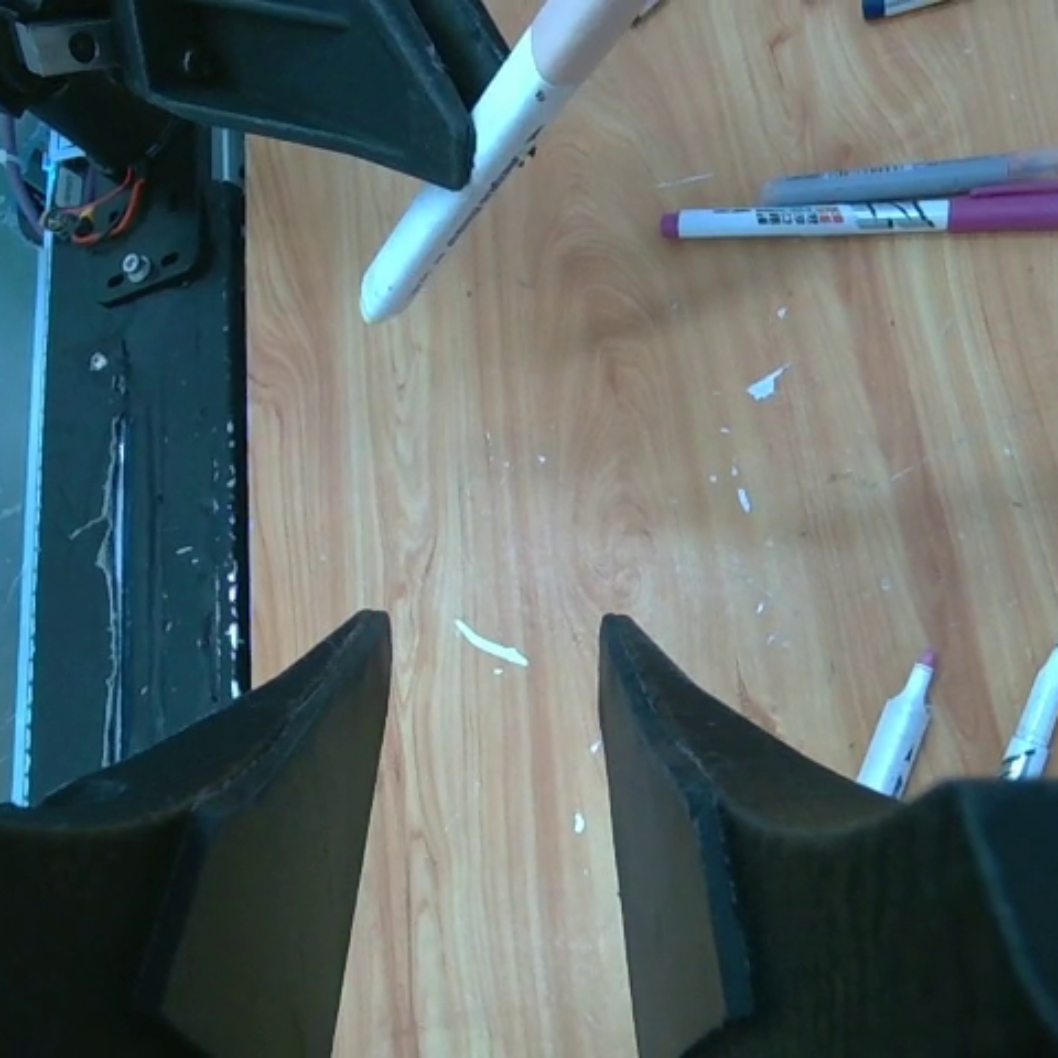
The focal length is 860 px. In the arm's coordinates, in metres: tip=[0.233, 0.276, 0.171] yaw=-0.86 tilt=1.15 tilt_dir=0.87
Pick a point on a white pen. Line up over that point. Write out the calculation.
White pen: at (571, 34)
Spot straight below the gripper: (670, 691)
Error right in the image ≈ 0.025 m, ignoring height (the point only appears left of the landing spot because of the viewpoint)
Error up in the image ≈ 0.091 m
Image right, in the arm's axes = (cos(yaw), sin(yaw)) = (cos(-0.86), sin(-0.86)) = (0.652, -0.758)
Image up, in the arm's axes = (-sin(yaw), cos(yaw)) = (0.758, 0.652)
Move = error right × image right + error up × image up = 0.025 × (0.652, -0.758) + 0.091 × (0.758, 0.652) = (0.085, 0.040) m
Target = tip + move = (0.233, 0.276) + (0.085, 0.040) = (0.318, 0.316) m
Distance to move = √(0.085² + 0.040²) = 0.094 m
Already lined up (within 0.02 m)? 0.094 ≥ 0.02, so no
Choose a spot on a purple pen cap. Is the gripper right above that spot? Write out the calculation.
Purple pen cap: at (1017, 208)
Spot straight below the gripper: (670, 691)
Error right in the image ≈ 0.124 m
Error up in the image ≈ 0.150 m
Image right, in the arm's axes = (cos(yaw), sin(yaw)) = (cos(-0.86), sin(-0.86)) = (0.652, -0.758)
Image up, in the arm's axes = (-sin(yaw), cos(yaw)) = (0.758, 0.652)
Move = error right × image right + error up × image up = 0.124 × (0.652, -0.758) + 0.150 × (0.758, 0.652) = (0.195, 0.004) m
Target = tip + move = (0.233, 0.276) + (0.195, 0.004) = (0.428, 0.280) m
Distance to move = √(0.195² + 0.004²) = 0.195 m
Lined up (within 0.02 m)? 0.195 ≥ 0.02, so no
